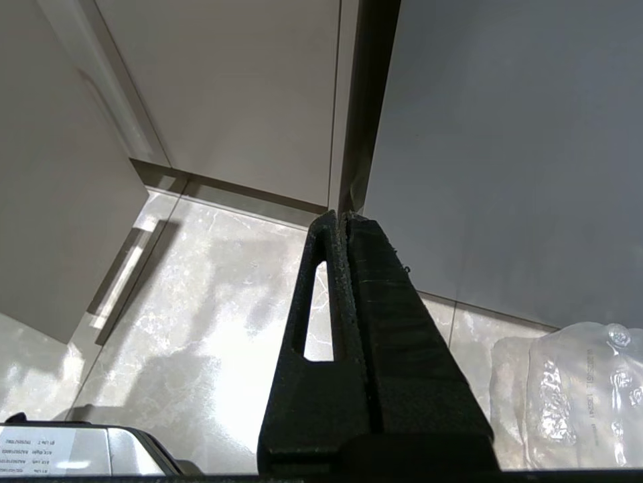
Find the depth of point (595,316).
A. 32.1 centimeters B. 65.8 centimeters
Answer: B
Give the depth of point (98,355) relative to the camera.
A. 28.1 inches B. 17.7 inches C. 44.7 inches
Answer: A
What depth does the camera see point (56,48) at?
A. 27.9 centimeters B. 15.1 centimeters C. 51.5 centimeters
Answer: C
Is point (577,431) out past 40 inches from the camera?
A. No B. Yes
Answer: A
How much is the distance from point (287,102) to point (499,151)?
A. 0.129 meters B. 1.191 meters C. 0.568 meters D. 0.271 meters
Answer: D
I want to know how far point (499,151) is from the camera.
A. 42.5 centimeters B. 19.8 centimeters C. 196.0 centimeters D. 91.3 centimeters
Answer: A
